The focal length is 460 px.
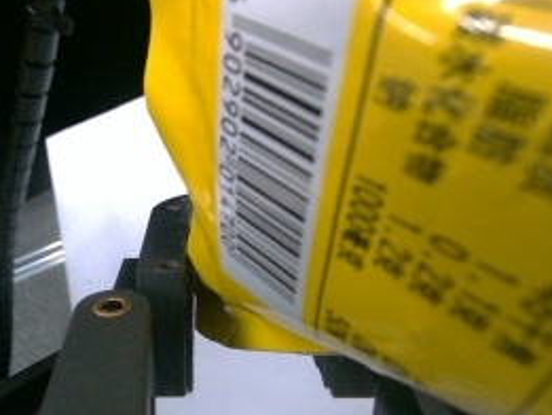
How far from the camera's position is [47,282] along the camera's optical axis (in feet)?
3.67

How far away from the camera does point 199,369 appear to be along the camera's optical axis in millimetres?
208

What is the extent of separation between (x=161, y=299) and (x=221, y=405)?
5.27 inches

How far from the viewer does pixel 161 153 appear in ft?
1.06

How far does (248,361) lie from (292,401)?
0.03 meters

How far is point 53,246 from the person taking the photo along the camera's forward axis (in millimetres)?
1195

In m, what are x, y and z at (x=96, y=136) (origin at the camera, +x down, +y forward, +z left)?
(-0.057, 0.352, 0.144)

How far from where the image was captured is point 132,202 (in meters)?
0.29

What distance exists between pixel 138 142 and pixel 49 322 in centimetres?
88.3

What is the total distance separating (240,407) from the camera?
19.4 cm

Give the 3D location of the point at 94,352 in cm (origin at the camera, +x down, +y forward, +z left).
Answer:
(2.0, 6.1, 2.5)

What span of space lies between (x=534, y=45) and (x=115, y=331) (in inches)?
2.37

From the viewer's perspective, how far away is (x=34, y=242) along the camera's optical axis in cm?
121.4

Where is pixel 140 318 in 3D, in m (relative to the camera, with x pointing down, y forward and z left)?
(0.017, 0.070, 0.021)

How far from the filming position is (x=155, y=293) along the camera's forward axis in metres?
0.08

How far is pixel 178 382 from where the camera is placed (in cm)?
8.3

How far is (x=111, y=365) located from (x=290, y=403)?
149mm
